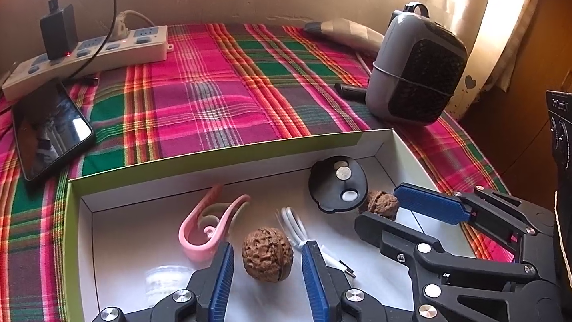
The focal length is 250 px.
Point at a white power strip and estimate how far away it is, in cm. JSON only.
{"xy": [127, 57], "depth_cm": 23.0}
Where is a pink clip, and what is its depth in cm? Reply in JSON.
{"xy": [207, 226], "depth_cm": 13.6}
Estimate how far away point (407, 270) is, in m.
0.151
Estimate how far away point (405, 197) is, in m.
0.156
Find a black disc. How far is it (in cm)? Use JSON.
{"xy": [337, 184], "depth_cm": 16.1}
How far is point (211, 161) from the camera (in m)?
0.141
